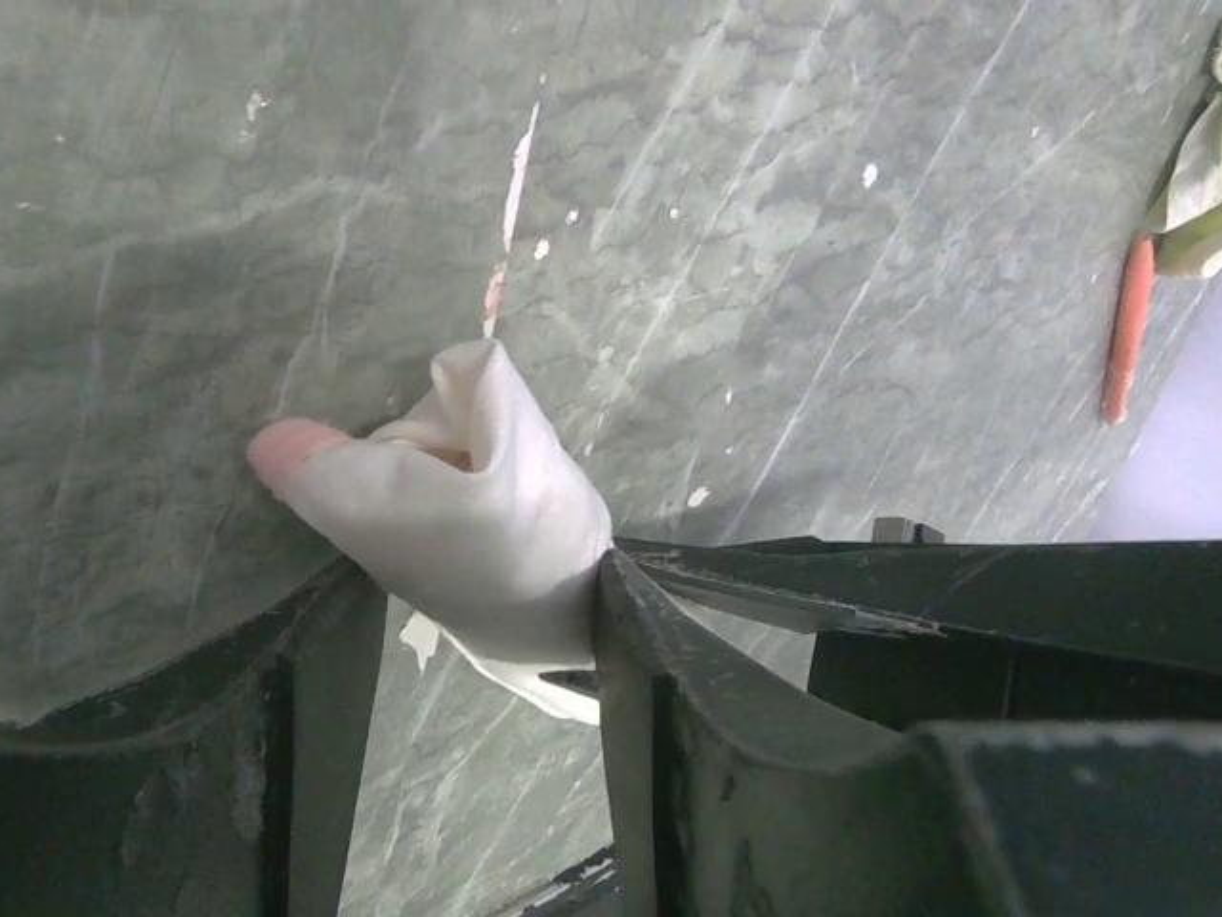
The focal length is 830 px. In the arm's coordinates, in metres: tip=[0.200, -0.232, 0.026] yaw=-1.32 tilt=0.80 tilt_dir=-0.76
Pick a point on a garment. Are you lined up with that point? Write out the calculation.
Garment: pixel (455, 501)
Spot straight below the gripper: (483, 560)
Error right in the picture ≈ -0.012 m
Error up in the picture ≈ 0.021 m
Picture right, in the arm's axes = (cos(yaw), sin(yaw)) = (cos(-1.32), sin(-1.32)) = (0.248, -0.969)
Picture up, in the arm's axes = (-sin(yaw), cos(yaw)) = (0.969, 0.248)
Move = error right × picture right + error up × picture up = -0.012 × (0.248, -0.969) + 0.021 × (0.969, 0.248) = (0.017, 0.017) m
Goal = tip + move = (0.200, -0.232) + (0.017, 0.017) = (0.217, -0.215) m
Length of the move = √(0.017² + 0.017²) = 0.024 m
Lined up (within 0.02 m)? 0.024 ≥ 0.02, so no
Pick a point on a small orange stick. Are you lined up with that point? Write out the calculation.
Small orange stick: pixel (1140, 262)
Spot straight below the gripper: (483, 560)
Error right in the picture ≈ 0.387 m
Error up in the picture ≈ -0.009 m, after correcting for the viewing angle (in raw pixels, the point is above the landing spot)
Picture right, in the arm's axes = (cos(yaw), sin(yaw)) = (cos(-1.32), sin(-1.32)) = (0.248, -0.969)
Picture up, in the arm's axes = (-sin(yaw), cos(yaw)) = (0.969, 0.248)
Move = error right × picture right + error up × picture up = 0.387 × (0.248, -0.969) + (-0.009) × (0.969, 0.248) = (0.087, -0.377) m
Goal = tip + move = (0.200, -0.232) + (0.087, -0.377) = (0.287, -0.609) m
Length of the move = √(0.087² + (-0.377)²) = 0.387 m
Lined up (within 0.02 m)? 0.387 ≥ 0.02, so no
